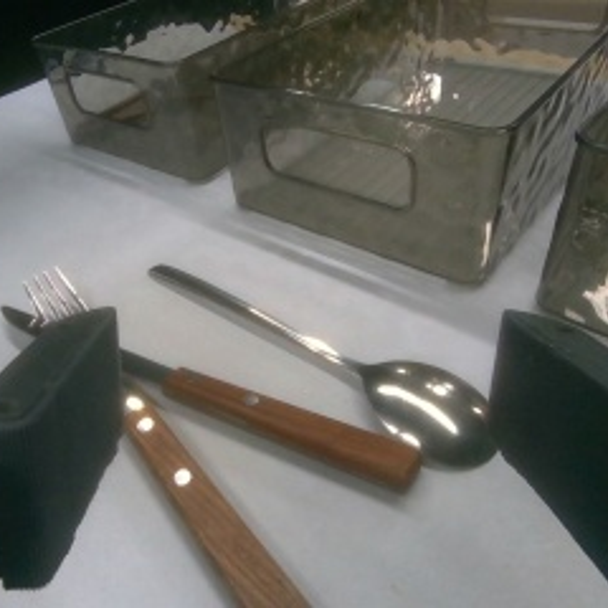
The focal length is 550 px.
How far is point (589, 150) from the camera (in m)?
0.18
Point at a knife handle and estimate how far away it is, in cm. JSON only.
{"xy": [368, 454], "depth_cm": 17.9}
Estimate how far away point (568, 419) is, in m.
0.08
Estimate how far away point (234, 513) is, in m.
0.17
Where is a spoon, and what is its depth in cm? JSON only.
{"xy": [429, 406], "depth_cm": 20.0}
